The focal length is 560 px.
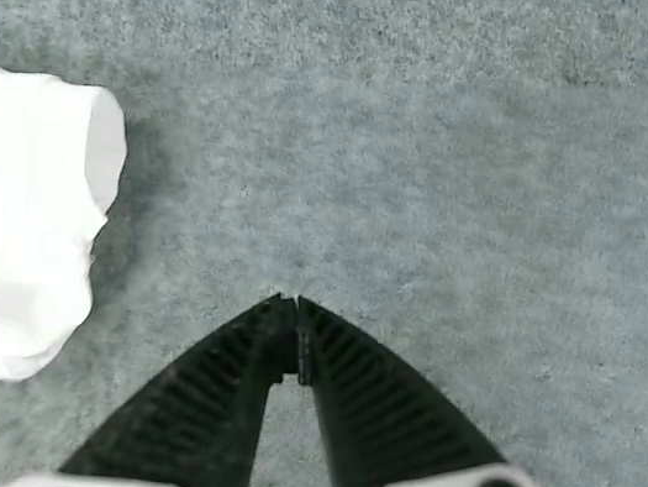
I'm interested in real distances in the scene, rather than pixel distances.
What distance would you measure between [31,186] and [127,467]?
16.0 cm

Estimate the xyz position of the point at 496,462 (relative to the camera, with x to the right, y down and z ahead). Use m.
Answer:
(0.026, 0.032, 0.083)

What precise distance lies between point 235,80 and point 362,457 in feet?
0.589

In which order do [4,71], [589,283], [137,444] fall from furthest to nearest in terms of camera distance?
1. [589,283]
2. [4,71]
3. [137,444]

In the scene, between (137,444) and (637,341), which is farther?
(637,341)

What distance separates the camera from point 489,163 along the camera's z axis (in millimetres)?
256

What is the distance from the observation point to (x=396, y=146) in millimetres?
247

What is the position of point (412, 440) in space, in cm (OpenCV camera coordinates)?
(1.4, 3.1, 8.9)

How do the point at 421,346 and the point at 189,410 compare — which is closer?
the point at 189,410

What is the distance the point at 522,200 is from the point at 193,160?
0.492 ft

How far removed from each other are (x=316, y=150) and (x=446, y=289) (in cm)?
8.8

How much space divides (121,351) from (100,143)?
8.6cm

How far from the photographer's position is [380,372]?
0.107 m

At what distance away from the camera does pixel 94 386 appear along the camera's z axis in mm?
236

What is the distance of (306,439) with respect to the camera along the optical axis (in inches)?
10.08

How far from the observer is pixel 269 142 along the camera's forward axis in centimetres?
23.6

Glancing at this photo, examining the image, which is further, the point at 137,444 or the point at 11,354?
the point at 11,354

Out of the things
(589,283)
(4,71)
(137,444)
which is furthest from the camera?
(589,283)

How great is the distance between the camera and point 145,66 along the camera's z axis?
222 mm

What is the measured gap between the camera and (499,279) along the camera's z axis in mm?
263

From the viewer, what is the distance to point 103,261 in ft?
0.751

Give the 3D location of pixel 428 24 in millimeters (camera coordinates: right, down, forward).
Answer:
(45, -95, 241)

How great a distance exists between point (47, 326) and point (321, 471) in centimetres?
13.4
